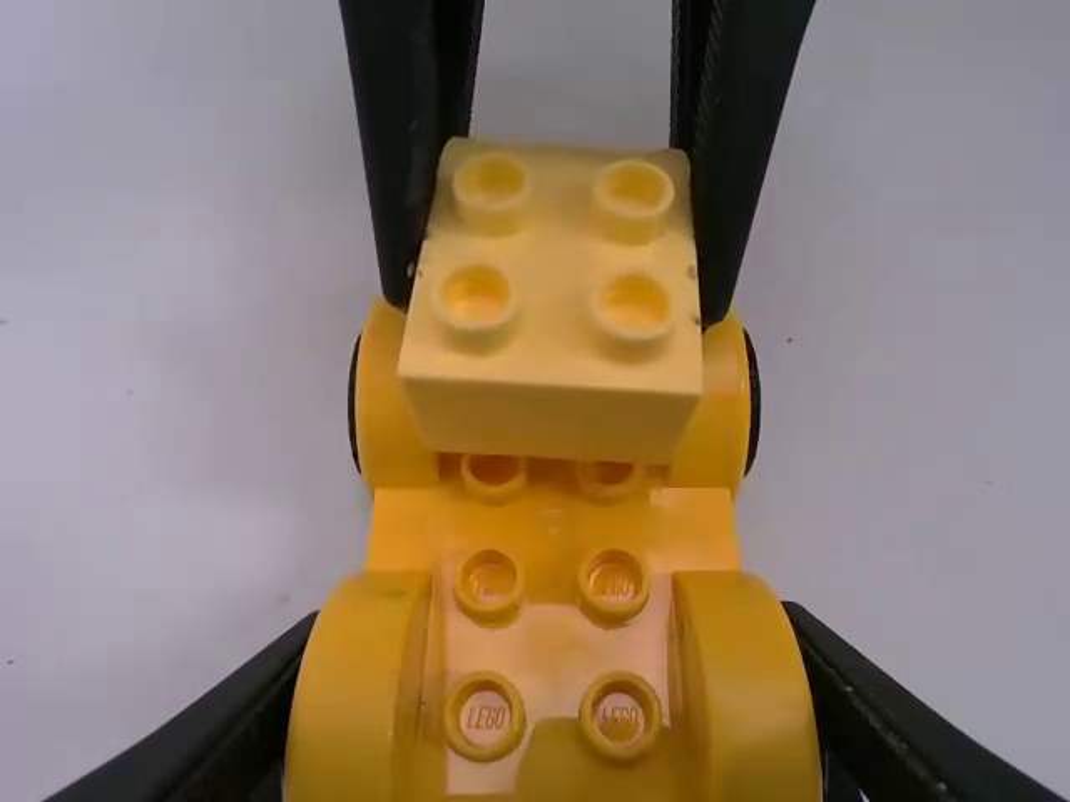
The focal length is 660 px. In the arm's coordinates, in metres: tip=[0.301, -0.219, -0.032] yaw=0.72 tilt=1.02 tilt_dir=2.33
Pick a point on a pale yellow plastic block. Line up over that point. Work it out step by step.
Pale yellow plastic block: pixel (552, 343)
Where the gripper would land: (552, 644)
Error right in the image ≈ 0.003 m
Error up in the image ≈ 0.021 m
Image right, in the arm's axes = (cos(yaw), sin(yaw)) = (cos(0.72), sin(0.72)) = (0.752, 0.659)
Image up, in the arm's axes = (-sin(yaw), cos(yaw)) = (-0.659, 0.752)
Move = error right * image right + error up * image up = 0.003 * (0.752, 0.659) + 0.021 * (-0.659, 0.752) = (-0.012, 0.018) m
New position = tip + move = (0.301, -0.219) + (-0.012, 0.018) = (0.289, -0.201) m
Length of the move = sqrt((-0.012)^2 + 0.018^2) = 0.022 m
Lined up before the move (within 0.02 m)? 0.022 >= 0.02, so no
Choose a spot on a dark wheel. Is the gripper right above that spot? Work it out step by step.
Dark wheel: pixel (753, 358)
Where the gripper would land: (552, 644)
Error right in the image ≈ 0.032 m
Error up in the image ≈ 0.037 m
Image right, in the arm's axes = (cos(yaw), sin(yaw)) = (cos(0.72), sin(0.72)) = (0.752, 0.659)
Image up, in the arm's axes = (-sin(yaw), cos(yaw)) = (-0.659, 0.752)
Move = error right * image right + error up * image up = 0.032 * (0.752, 0.659) + 0.037 * (-0.659, 0.752) = (0.000, 0.049) m
New position = tip + move = (0.301, -0.219) + (0.000, 0.049) = (0.301, -0.170) m
Length of the move = sqrt(0.000^2 + 0.049^2) = 0.049 m
Lined up (within 0.02 m)? 0.049 >= 0.02, so no
